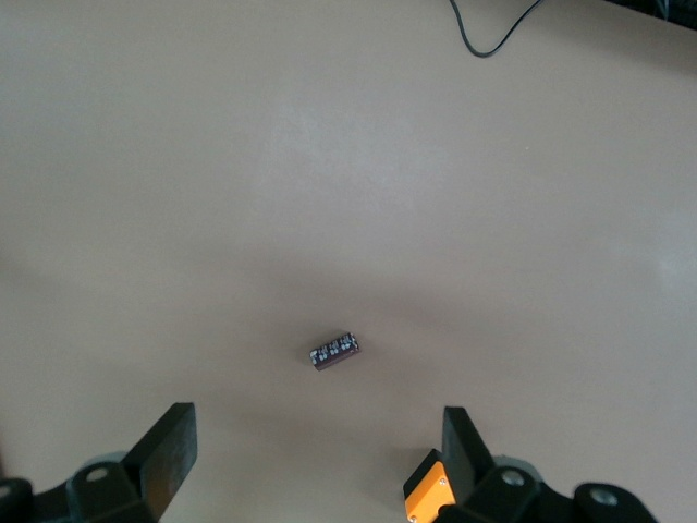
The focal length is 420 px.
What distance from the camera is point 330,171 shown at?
0.553 metres

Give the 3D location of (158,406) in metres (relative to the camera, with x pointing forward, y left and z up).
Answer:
(0.599, 0.276, -0.206)

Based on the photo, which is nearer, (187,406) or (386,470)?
(187,406)

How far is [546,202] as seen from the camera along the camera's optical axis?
0.551 m

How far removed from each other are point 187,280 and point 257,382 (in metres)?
0.172

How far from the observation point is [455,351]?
57.9 centimetres

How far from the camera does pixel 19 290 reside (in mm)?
582

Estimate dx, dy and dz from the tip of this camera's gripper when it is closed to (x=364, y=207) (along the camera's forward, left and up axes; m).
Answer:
(0.394, -0.028, 0.133)

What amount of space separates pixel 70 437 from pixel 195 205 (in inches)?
15.36

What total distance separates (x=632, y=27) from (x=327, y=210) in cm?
44.5

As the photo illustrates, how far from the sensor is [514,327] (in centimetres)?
57.3

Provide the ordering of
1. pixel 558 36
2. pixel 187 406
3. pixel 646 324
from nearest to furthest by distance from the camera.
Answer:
pixel 187 406 → pixel 558 36 → pixel 646 324

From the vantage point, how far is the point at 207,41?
1.757 feet

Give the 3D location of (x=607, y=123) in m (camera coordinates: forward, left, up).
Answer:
(0.537, -0.329, 0.179)

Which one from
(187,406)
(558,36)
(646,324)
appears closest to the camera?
(187,406)

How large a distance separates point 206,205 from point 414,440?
1.430 ft

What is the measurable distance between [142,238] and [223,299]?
0.138 m

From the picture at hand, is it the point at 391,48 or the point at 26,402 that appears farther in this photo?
the point at 26,402

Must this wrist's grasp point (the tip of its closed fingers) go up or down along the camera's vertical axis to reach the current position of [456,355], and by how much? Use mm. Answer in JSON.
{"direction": "down", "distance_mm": 68}

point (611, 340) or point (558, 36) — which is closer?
point (558, 36)

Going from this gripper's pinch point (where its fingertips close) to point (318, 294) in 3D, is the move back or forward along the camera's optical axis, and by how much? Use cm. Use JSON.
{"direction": "forward", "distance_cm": 41.0}

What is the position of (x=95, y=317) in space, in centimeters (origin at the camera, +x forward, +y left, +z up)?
(58.4, 35.8, -7.6)

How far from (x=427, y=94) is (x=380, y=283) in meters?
0.253

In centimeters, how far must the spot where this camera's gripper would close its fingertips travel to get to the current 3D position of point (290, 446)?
48.9

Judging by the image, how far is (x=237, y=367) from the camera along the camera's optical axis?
589 mm

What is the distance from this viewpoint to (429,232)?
0.560m

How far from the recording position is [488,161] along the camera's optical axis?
547 mm
